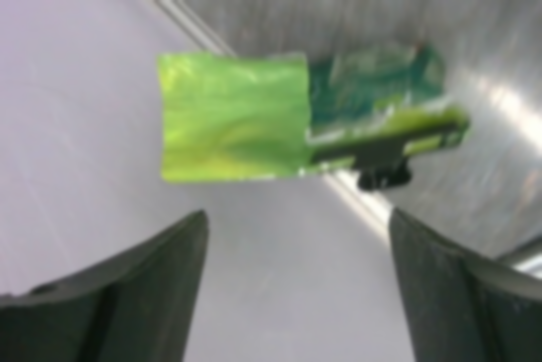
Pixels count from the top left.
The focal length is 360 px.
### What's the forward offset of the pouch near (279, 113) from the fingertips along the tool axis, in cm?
14.2 centimeters.

